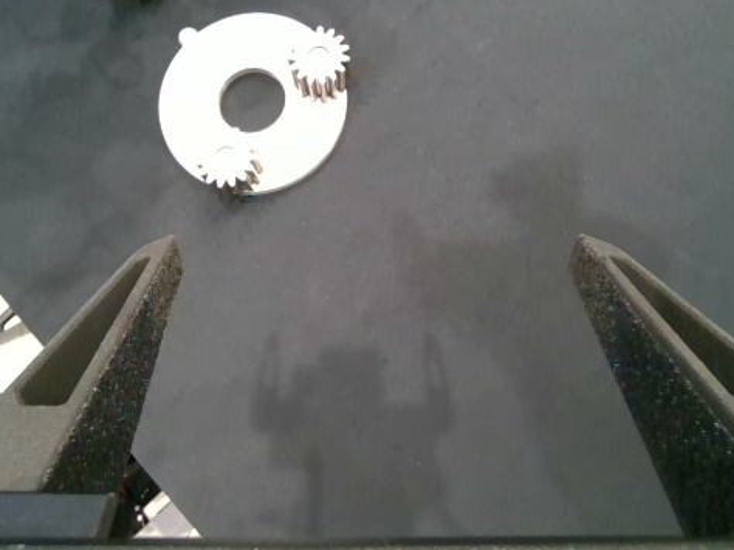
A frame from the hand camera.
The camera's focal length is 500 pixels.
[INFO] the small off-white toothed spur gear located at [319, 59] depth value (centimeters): 34.8
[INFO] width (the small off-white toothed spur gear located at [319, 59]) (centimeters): 4.0
